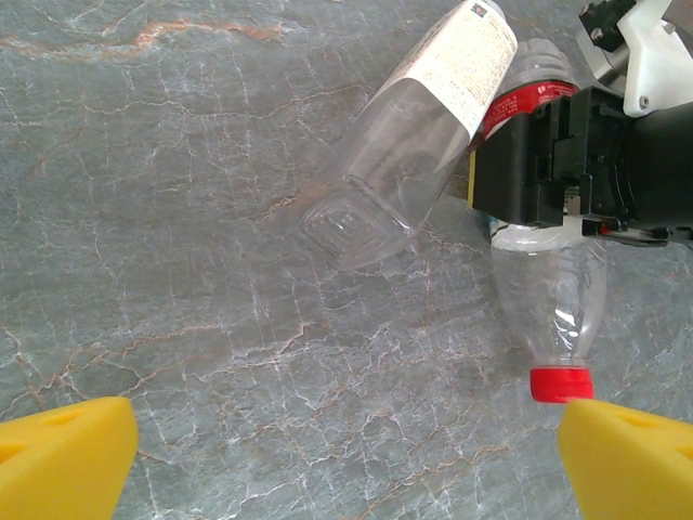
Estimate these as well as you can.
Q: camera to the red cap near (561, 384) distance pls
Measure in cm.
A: 23.0
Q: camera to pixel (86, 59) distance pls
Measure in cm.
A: 19.7
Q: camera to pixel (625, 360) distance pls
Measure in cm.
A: 32.9
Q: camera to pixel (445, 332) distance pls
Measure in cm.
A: 25.6
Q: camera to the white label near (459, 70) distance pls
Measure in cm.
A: 21.0
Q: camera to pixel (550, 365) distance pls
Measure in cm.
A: 23.5
